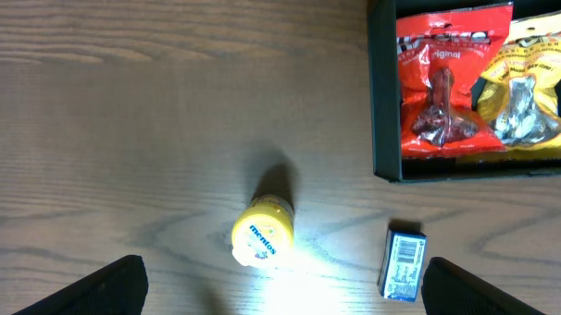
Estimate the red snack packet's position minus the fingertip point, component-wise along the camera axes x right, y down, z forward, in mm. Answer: (161, -154, 190)
